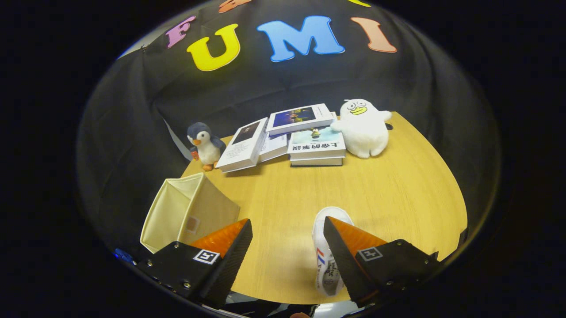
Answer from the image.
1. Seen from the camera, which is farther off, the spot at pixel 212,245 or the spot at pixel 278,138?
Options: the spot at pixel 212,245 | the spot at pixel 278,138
the spot at pixel 278,138
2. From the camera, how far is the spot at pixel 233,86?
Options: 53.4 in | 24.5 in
24.5 in
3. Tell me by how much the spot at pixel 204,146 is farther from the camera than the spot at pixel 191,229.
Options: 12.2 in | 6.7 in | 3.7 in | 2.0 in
12.2 in
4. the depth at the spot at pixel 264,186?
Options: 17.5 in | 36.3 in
17.5 in
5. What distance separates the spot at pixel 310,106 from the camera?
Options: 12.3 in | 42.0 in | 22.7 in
22.7 in
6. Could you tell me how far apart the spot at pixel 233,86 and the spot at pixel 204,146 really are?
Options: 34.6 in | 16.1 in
16.1 in
